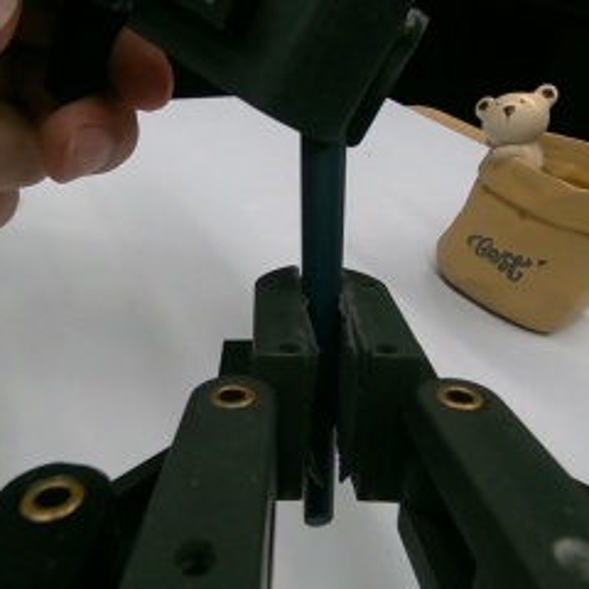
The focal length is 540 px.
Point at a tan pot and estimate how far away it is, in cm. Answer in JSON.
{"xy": [548, 231], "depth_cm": 23.7}
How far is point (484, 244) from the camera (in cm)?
26.1
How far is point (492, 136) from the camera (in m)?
0.247
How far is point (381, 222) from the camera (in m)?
0.346
